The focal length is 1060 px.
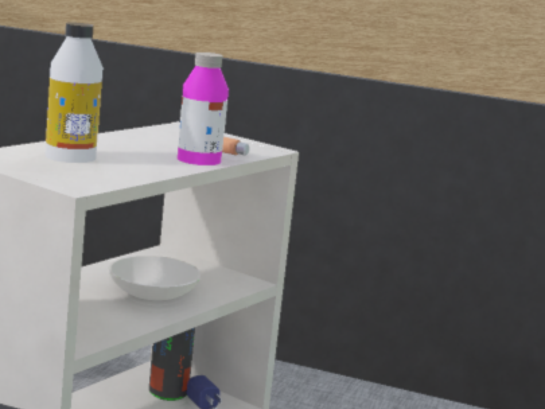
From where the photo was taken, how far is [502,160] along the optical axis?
173.9 cm

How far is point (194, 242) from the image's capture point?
1418 mm

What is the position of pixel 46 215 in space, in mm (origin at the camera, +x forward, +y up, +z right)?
(1033, -11, -221)

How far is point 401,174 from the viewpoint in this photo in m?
1.792

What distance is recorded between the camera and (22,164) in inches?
43.64

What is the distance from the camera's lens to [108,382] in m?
1.415

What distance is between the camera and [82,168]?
1120mm

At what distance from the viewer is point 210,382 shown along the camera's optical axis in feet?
4.520

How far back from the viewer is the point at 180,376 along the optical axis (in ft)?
4.518

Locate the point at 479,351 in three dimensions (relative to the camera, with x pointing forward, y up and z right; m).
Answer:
(1.821, -0.246, 0.347)

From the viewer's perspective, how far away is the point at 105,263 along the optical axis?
135.6cm

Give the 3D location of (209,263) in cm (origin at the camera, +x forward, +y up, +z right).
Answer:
(140.3, -7.7, -8.3)
